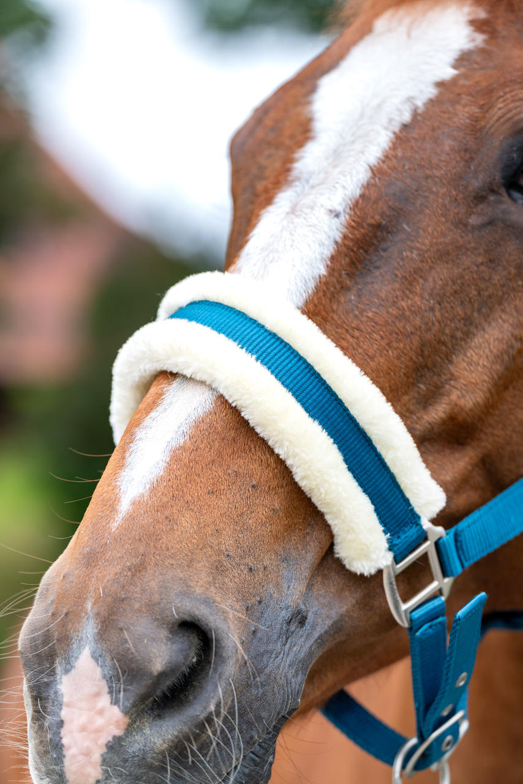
1. What's the camera's distance to the white fleece padding seen at [280, 406]? Roughly is fine. Reply in plain English.
The distance from the camera to the white fleece padding seen at [280, 406] is 50 centimetres.
2. From the camera, how far is the blue nylon strap seen at [321, 413]? Roughly is fine. Reply in plain English.
Along the camera's viewing axis, the blue nylon strap seen at [321, 413] is 51 centimetres out.
